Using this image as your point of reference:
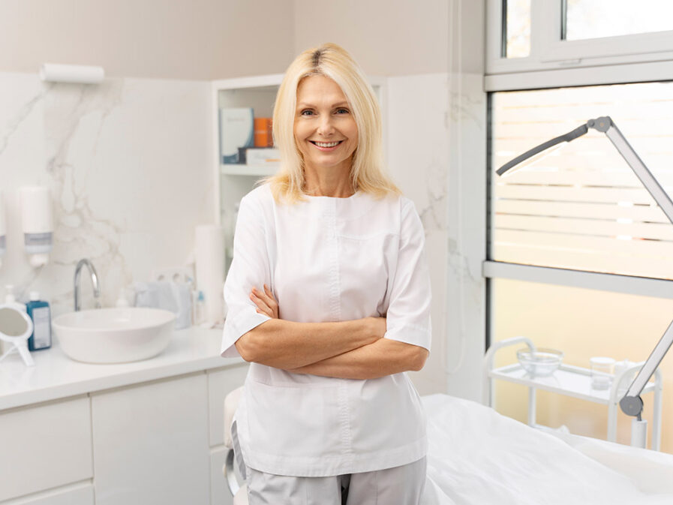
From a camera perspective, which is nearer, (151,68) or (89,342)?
(89,342)

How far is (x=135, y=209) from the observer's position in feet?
9.43

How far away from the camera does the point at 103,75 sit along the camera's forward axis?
268 cm

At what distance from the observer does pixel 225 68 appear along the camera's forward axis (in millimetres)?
3106

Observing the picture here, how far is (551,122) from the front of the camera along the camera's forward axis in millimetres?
2653

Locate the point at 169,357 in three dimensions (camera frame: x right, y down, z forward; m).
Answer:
(-0.54, 0.34, 2.51)

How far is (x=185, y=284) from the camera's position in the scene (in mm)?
2950

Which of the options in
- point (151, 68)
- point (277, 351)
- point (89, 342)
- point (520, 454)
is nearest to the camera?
point (277, 351)

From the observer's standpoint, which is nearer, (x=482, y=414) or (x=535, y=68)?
(x=482, y=414)

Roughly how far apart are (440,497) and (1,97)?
1894 millimetres

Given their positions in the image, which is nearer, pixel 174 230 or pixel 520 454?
pixel 520 454

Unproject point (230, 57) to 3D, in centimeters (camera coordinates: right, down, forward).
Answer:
(-43, -78, 312)

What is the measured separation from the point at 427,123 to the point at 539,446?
124 cm

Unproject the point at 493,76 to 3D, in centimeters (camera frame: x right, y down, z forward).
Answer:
(55, -61, 273)

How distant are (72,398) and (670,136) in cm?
194

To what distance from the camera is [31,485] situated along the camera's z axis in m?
2.20

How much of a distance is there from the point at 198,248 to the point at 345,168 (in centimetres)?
141

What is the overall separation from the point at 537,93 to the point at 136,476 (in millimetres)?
1822

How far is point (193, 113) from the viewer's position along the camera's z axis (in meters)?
3.00

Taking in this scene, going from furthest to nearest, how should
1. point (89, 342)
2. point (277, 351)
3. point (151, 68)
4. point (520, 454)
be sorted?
point (151, 68) > point (89, 342) > point (520, 454) > point (277, 351)

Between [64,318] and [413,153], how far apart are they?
1.32m

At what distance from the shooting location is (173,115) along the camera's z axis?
294cm

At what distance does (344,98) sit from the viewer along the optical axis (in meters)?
1.58
